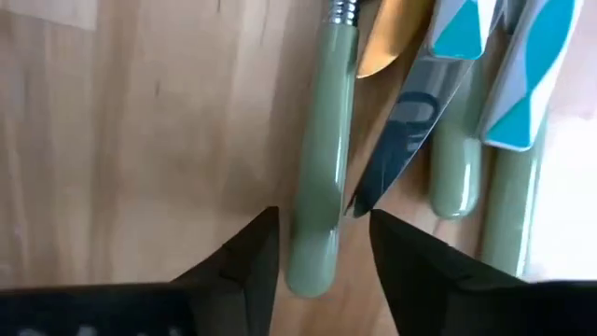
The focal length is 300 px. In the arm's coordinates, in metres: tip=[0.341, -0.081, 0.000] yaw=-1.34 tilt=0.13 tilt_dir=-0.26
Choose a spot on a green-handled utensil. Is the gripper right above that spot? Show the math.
Green-handled utensil: pixel (320, 159)
Where the gripper would land: (333, 218)
Error right in the image ≈ -0.005 m
Error up in the image ≈ 0.023 m
Image right, in the arm's axes = (cos(yaw), sin(yaw)) = (cos(-1.34), sin(-1.34)) = (0.229, -0.973)
Image up, in the arm's axes = (-sin(yaw), cos(yaw)) = (0.973, 0.229)
Move = error right × image right + error up × image up = -0.005 × (0.229, -0.973) + 0.023 × (0.973, 0.229) = (0.021, 0.010) m
Target = tip + move = (0.341, -0.081) + (0.021, 0.010) = (0.362, -0.071) m
Length of the move = √(0.021² + 0.010²) = 0.023 m
Lined up (within 0.02 m)? 0.023 ≥ 0.02, so no
